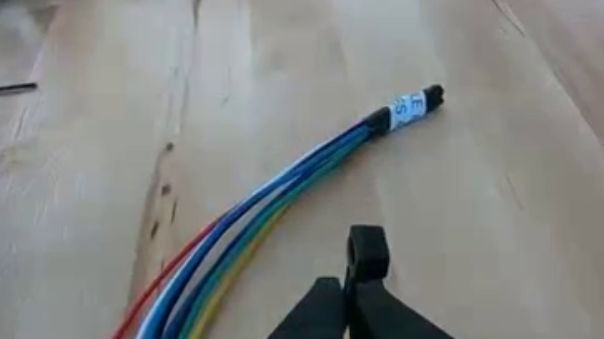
i need the depth for the spot at pixel <130, 152>
A) 348mm B) 493mm C) 245mm
Answer: C)
If you stretched a string from the spot at pixel <270, 145> straight to the spot at pixel <453, 128>, how long would it be?
A) 76mm B) 125mm
Answer: A)
How far apart, point to point, are the spot at pixel <130, 152> and the spot at pixel <481, 72>?
A) 278mm B) 828mm C) 161mm D) 480mm
Answer: C)
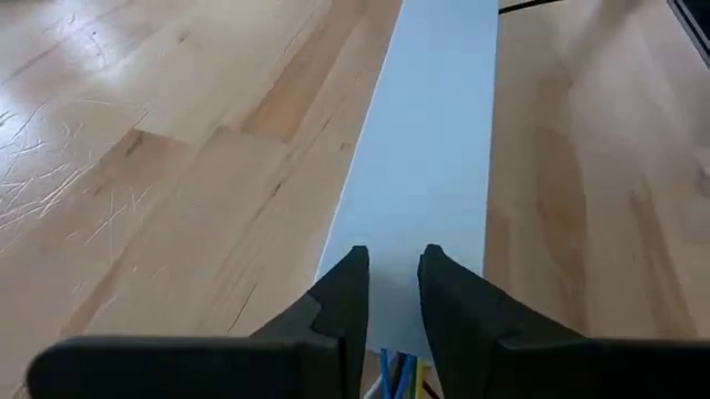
i need the depth for the spot at pixel <326, 226>
A) 288mm B) 184mm
Answer: B)
If you stretched a string from the spot at pixel <658, 259> straight to the spot at pixel <375, 185>, how long would it be?
A) 771mm B) 178mm C) 371mm D) 86mm
Answer: B)
How far apart, point to point, are the spot at pixel <454, 224> and the spot at pixel <163, 70>?
A) 432mm B) 226mm
Answer: B)
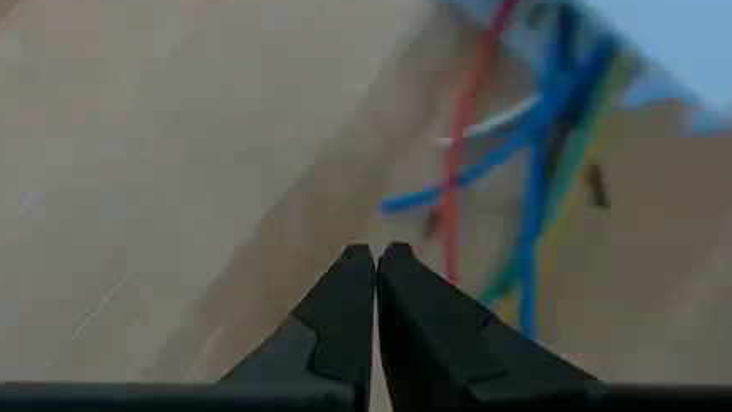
i need the depth for the spot at pixel <591, 291>
A) 69mm B) 135mm
Answer: B)
If you stretched a string from the spot at pixel <532, 211> straight to the spot at pixel <63, 256>, how long would it be?
A) 167mm B) 254mm C) 110mm
Answer: C)
How far apart, point to point, are the spot at pixel <419, 133> and the spot at pixel <90, 239>?
A) 80mm B) 56mm
Answer: A)
